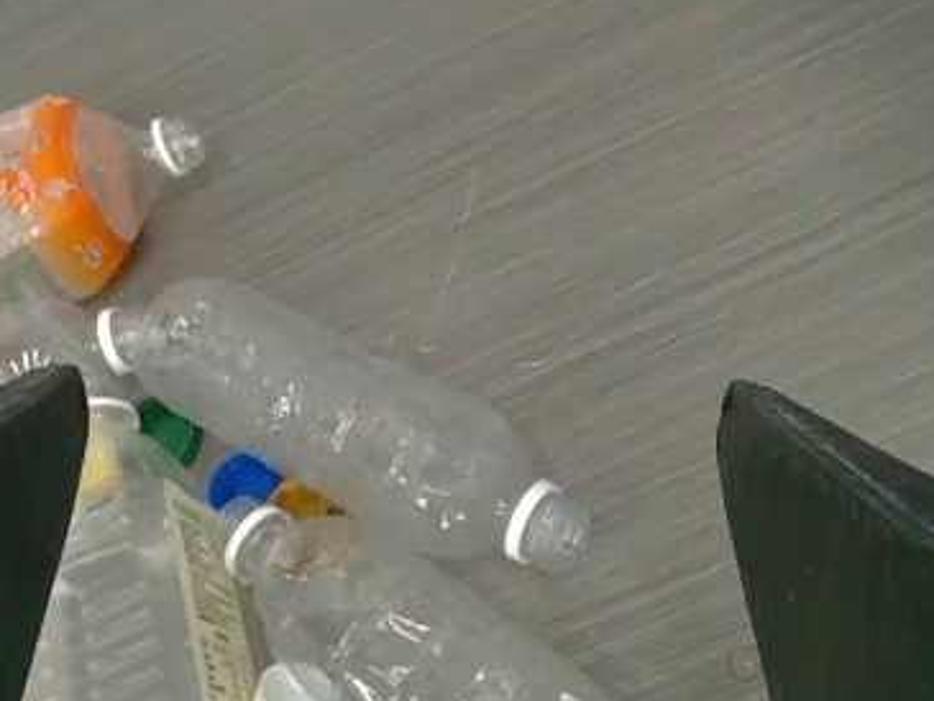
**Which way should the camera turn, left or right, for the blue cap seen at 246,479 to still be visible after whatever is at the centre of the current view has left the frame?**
Left

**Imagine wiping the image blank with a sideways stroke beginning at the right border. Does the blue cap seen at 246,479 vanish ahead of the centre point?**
No

